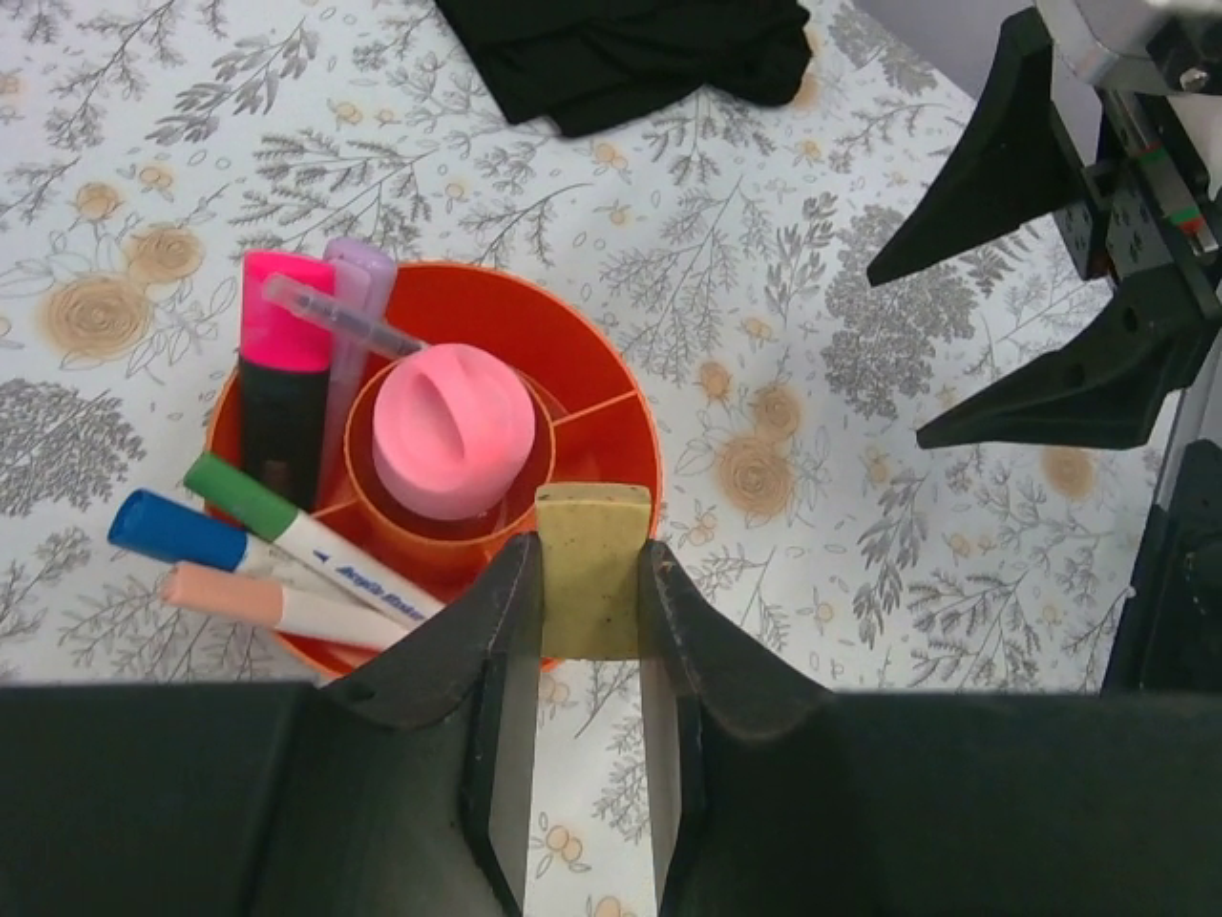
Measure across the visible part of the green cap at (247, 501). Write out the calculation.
Real span ≈ 3.0 cm
Edge pixels: (193, 465), (287, 528)
Span in pixels = sqrt((287 - 193)^2 + (528 - 465)^2) = 113 px
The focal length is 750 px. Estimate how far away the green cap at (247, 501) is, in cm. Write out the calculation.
Distance from the camera = focal length * real span / span in pixels = 750 * 3.0 / 113 = 19.9 cm
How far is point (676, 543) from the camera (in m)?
0.366
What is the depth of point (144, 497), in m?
0.191
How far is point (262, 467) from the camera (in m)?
0.247
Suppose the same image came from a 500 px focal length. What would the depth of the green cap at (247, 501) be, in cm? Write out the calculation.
Distance from the camera = focal length * real span / span in pixels = 500 * 3.0 / 113 = 13.3 cm
